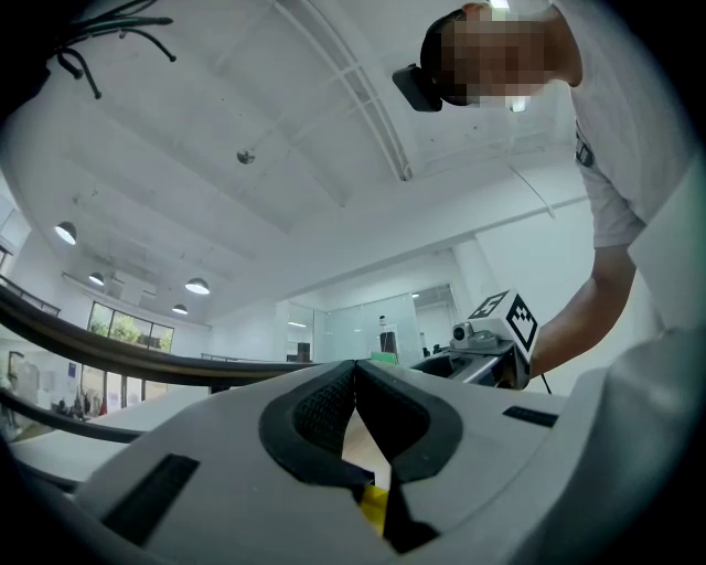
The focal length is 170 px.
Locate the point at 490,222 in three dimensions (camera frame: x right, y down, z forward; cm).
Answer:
(202.1, -90.6, 201.6)

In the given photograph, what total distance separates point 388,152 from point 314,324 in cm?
526.6

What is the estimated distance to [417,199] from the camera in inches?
109.09

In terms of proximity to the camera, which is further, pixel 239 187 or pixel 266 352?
pixel 266 352

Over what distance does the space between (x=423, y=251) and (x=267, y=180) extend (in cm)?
341.3

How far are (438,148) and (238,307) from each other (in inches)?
270.60

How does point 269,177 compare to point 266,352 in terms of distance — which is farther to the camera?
point 266,352

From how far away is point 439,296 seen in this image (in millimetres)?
5016

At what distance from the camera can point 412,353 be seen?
4282 millimetres

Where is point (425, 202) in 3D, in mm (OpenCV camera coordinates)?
(1244, -1429, 2671)

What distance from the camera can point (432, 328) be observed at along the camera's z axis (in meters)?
5.236

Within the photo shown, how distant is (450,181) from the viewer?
8.331 ft

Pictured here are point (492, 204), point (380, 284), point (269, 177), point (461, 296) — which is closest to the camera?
point (492, 204)

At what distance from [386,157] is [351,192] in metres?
1.206

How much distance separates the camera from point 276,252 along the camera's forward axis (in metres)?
4.464

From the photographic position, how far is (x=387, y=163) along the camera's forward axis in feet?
9.592

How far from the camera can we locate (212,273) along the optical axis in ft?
16.855
